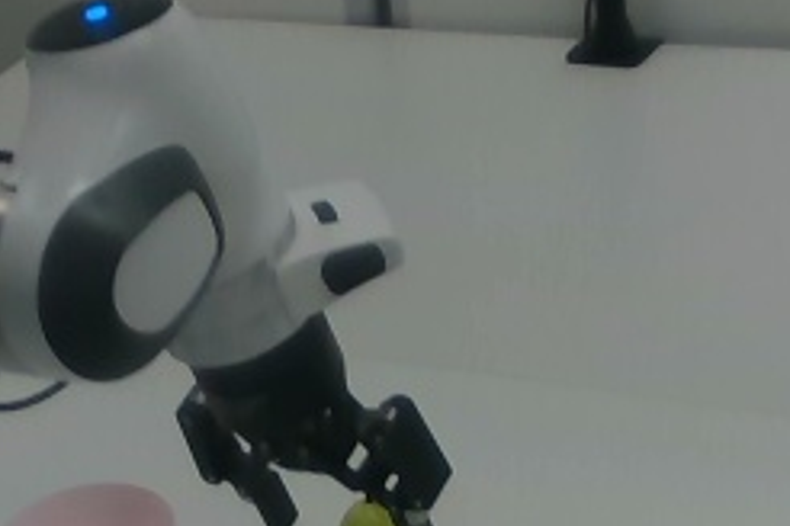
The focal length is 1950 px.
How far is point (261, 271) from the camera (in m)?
0.932
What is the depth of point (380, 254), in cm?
95.5
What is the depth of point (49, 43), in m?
0.862
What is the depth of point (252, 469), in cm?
106.0
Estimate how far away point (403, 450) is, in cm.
99.8
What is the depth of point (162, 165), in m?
0.859
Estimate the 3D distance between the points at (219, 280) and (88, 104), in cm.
11.6
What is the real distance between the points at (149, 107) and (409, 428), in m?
0.232
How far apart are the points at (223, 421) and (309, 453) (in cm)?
5.0
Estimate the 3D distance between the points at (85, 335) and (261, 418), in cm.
16.9
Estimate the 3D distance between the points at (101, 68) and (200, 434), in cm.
27.0
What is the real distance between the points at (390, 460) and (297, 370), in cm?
7.0
